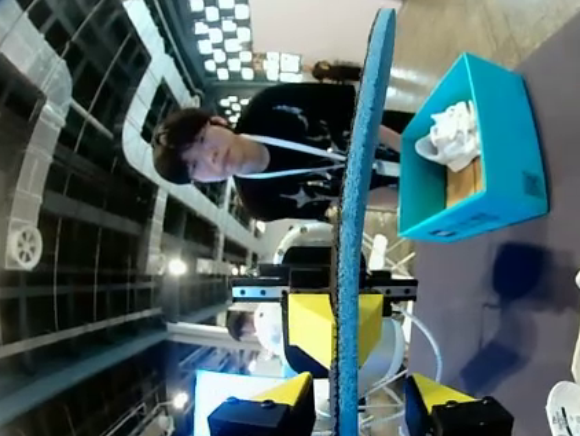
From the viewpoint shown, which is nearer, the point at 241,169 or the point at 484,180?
the point at 484,180

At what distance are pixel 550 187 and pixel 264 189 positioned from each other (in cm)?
72.2

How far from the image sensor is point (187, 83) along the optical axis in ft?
21.129

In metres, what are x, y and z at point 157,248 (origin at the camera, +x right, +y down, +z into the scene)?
(-3.178, 0.568, 6.349)

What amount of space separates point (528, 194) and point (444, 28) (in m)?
3.165

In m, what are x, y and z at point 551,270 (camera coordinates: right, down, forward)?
(0.392, 0.063, 0.301)

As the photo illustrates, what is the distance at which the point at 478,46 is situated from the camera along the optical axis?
1.709 meters

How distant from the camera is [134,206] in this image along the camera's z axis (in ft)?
18.364

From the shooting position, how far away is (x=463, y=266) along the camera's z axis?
57.8 cm

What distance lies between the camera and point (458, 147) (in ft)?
1.745

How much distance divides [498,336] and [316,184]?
0.618 meters

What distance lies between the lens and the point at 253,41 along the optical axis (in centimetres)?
563.9

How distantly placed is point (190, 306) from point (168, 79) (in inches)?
219.39

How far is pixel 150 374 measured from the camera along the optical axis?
5.362 m

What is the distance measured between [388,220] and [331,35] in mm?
4198

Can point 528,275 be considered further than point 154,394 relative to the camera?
No

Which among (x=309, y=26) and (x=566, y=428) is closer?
(x=566, y=428)

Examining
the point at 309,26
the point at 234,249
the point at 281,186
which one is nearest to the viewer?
the point at 281,186

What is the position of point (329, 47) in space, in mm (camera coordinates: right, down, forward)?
(587, -3688, 5429)

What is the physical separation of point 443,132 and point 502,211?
0.791 ft

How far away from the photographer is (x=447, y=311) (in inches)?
24.41

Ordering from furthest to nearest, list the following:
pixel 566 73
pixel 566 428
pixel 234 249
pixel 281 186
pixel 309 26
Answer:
pixel 234 249 → pixel 309 26 → pixel 281 186 → pixel 566 73 → pixel 566 428

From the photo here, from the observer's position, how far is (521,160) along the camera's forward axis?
342 millimetres
